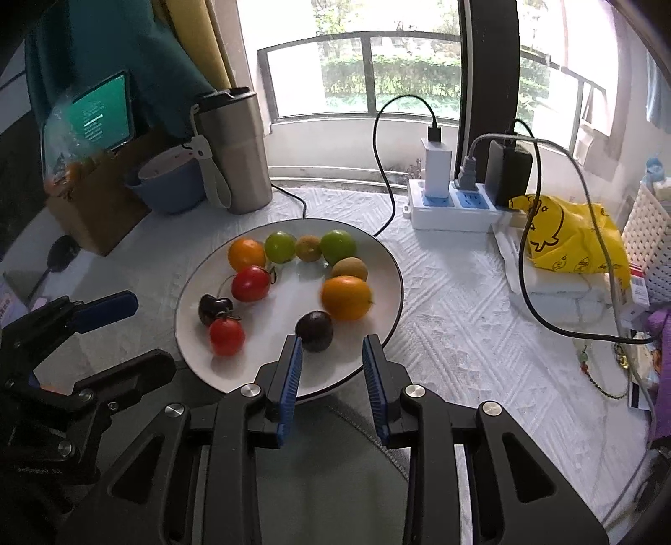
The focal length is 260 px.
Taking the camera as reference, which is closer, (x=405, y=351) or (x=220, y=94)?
(x=405, y=351)

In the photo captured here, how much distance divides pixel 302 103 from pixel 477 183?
1.813 metres

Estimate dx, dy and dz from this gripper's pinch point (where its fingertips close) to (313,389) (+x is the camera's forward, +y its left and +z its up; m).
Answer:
(0.001, 0.011, -0.026)

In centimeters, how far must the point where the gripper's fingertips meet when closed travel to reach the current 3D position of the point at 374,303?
6.7

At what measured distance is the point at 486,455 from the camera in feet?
0.158

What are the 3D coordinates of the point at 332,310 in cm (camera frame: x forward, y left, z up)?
(17.1, -0.1, -2.4)

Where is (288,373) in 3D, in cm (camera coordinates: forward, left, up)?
(9.0, 1.6, -3.7)

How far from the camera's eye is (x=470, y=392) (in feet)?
0.458

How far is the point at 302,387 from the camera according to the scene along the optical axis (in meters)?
0.140

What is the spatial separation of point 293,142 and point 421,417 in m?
1.980

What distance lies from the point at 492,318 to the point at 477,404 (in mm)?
72

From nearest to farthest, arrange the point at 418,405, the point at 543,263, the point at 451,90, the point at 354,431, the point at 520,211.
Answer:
the point at 418,405 → the point at 354,431 → the point at 543,263 → the point at 520,211 → the point at 451,90

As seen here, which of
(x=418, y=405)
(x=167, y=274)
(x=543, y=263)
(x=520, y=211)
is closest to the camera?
(x=418, y=405)

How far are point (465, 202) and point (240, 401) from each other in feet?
0.880

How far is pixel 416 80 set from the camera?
4.113ft

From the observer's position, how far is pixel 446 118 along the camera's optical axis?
1359 mm

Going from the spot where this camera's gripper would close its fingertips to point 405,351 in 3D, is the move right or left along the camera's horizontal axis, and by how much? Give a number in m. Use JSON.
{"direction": "right", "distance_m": 0.051}

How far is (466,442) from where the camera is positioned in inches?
2.43

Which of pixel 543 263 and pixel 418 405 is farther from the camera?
pixel 543 263

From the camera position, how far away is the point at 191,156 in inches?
14.36

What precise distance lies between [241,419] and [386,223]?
0.231 m

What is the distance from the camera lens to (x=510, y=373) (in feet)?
0.460

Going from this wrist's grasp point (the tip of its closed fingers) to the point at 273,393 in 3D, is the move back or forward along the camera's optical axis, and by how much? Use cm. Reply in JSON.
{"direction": "back", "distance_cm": 5.2}

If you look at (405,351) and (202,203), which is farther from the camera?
(202,203)

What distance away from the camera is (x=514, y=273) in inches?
7.16

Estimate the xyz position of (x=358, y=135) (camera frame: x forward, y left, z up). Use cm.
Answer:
(156.0, -18.5, 93.6)

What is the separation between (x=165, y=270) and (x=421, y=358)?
286mm
